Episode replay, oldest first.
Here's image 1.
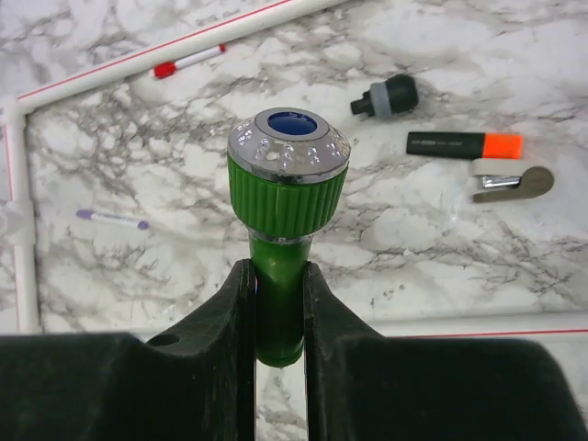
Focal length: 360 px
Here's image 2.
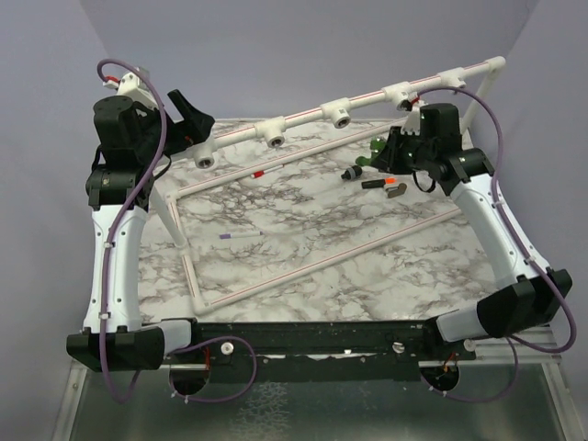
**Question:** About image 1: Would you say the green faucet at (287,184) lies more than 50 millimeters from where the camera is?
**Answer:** yes

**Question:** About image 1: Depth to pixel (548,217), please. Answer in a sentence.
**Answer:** The depth of pixel (548,217) is 341 millimeters.

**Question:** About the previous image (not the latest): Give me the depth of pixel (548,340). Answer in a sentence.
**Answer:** The distance from the camera to pixel (548,340) is 335 millimeters.

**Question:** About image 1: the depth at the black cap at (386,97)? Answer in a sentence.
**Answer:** Looking through the camera, the black cap at (386,97) is about 357 millimeters away.

